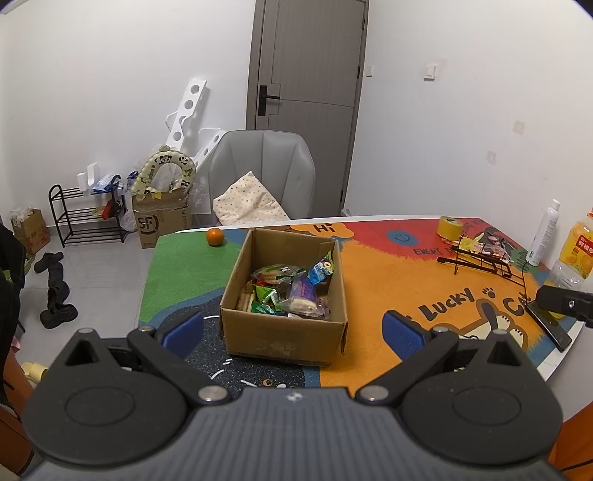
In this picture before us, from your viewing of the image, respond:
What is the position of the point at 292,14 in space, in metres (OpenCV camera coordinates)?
(-0.012, -1.712, 1.493)

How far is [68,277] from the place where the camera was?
147.6 cm

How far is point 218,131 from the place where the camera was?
72.68 inches

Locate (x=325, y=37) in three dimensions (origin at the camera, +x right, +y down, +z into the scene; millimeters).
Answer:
(241, -1600, 1645)

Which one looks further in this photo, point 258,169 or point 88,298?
point 88,298

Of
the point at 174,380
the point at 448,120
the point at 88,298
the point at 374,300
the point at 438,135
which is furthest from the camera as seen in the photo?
the point at 88,298

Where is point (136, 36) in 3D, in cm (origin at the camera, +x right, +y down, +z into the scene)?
(-111.3, -149.4, 127.7)

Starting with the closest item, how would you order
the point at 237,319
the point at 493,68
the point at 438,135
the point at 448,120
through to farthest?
1. the point at 237,319
2. the point at 493,68
3. the point at 448,120
4. the point at 438,135

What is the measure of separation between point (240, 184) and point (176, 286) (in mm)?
766

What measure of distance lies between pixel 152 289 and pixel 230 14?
6.478 feet

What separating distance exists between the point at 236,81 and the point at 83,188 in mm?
1345

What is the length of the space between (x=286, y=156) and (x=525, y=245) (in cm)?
109.6

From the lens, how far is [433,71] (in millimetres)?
1132

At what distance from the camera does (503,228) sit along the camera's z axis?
2.960 ft

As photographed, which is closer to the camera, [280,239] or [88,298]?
[280,239]

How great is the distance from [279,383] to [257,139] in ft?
3.64

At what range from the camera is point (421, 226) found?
817 millimetres

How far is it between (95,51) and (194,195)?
143.9cm

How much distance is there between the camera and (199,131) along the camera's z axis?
1799 mm

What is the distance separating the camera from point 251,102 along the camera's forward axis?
1810mm

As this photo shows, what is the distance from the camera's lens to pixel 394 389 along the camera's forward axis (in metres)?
0.06

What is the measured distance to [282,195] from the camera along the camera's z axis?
1264 millimetres

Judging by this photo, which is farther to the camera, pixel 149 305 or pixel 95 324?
pixel 95 324
